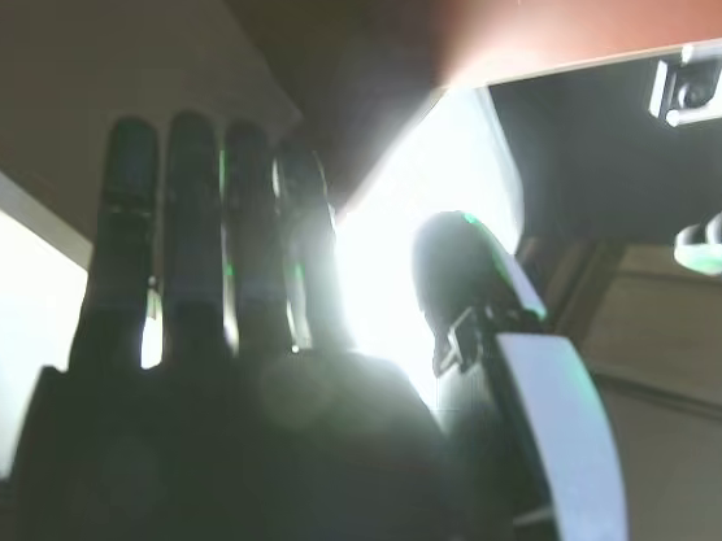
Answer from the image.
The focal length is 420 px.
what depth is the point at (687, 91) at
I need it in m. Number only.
0.290
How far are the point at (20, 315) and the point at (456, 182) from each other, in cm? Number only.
59.0
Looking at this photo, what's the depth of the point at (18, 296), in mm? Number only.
349
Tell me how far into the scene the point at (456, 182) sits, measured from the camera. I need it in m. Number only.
0.676
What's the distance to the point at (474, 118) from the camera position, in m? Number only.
0.683
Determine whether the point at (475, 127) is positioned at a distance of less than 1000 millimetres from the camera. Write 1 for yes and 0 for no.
1
